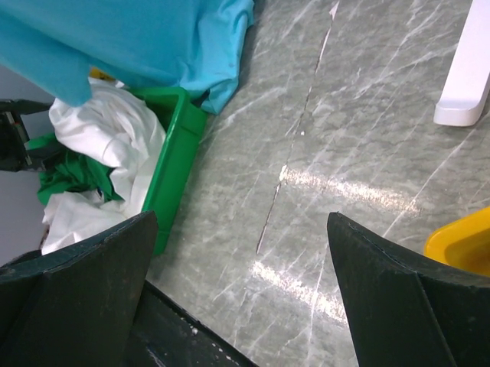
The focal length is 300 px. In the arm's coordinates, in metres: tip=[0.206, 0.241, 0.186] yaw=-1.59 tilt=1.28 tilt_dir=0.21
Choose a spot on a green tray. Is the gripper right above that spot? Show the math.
Green tray: pixel (182, 120)
Where the gripper would land: (359, 250)
Gap right in the picture ≈ -0.198 m
Gap up in the picture ≈ 0.178 m
Picture right, in the arm's axes = (cos(yaw), sin(yaw)) = (cos(-1.59), sin(-1.59)) = (-0.019, -1.000)
Picture up, in the arm's axes = (-sin(yaw), cos(yaw)) = (1.000, -0.019)
Move = gap right · picture right + gap up · picture up = -0.198 · (-0.019, -1.000) + 0.178 · (1.000, -0.019) = (0.182, 0.195) m
New position = tip + move = (0.206, 0.241) + (0.182, 0.195) = (0.388, 0.436) m
Length of the move = √(0.182² + 0.195²) = 0.267 m
Lined up (within 0.02 m)? 0.267 ≥ 0.02, so no
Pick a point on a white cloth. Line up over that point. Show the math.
White cloth: pixel (112, 129)
Where the gripper would land: (359, 250)
Gap right in the picture ≈ -0.305 m
Gap up in the picture ≈ 0.181 m
Picture right, in the arm's axes = (cos(yaw), sin(yaw)) = (cos(-1.59), sin(-1.59)) = (-0.019, -1.000)
Picture up, in the arm's axes = (-sin(yaw), cos(yaw)) = (1.000, -0.019)
Move = gap right · picture right + gap up · picture up = -0.305 · (-0.019, -1.000) + 0.181 · (1.000, -0.019) = (0.187, 0.302) m
New position = tip + move = (0.206, 0.241) + (0.187, 0.302) = (0.393, 0.543) m
Length of the move = √(0.187² + 0.302²) = 0.355 m
Lined up already (within 0.02 m)? 0.355 ≥ 0.02, so no
